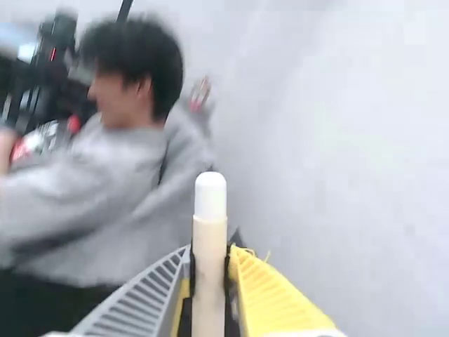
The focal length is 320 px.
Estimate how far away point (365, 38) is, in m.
1.003
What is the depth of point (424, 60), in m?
0.812
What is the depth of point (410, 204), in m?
0.725
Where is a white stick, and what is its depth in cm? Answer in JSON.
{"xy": [209, 235], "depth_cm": 12.8}
